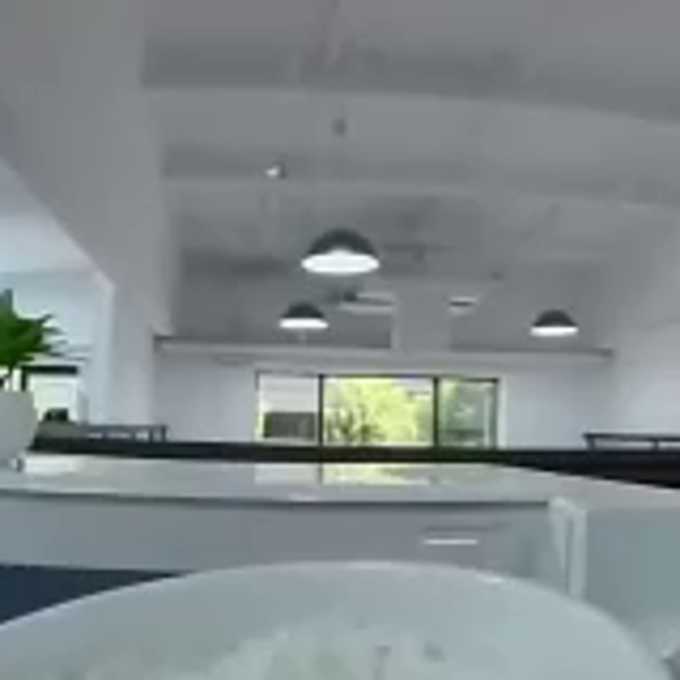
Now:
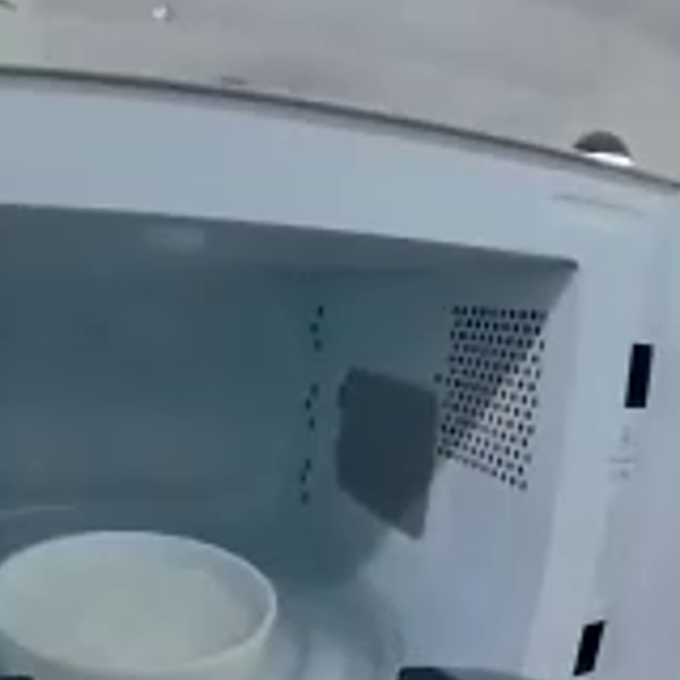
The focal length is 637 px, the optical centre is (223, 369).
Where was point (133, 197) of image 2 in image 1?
[125, 564]
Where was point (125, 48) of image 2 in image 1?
[243, 205]
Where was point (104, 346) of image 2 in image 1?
hidden
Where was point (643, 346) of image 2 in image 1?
hidden
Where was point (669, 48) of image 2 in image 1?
out of view
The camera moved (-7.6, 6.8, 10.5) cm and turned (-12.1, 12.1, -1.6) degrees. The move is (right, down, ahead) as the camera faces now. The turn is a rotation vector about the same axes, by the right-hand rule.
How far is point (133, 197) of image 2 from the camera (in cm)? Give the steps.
Match in image 1: (125, 564)
Lens distortion: small
Without the rotation = (125, 564) rotated by (12.1, -12.1, 1.6) degrees = (-16, 425)
Shift in y = 425 - 197 = 228 px
Pixels from centre = 425 - 369 = 56 px
Depth = (focal length · move down - pixels from centre · move ahead) / shift = (637 · 6.8 - 56 · 10.5) / 228 = (4331.6 - 588) / 228 = 3743.6 / 228 = 16.4 cm
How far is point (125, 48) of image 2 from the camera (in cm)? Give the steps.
Match in image 1: (243, 205)
Lens distortion: too large to triangulate
Estimated depth ≈ 483.6 cm
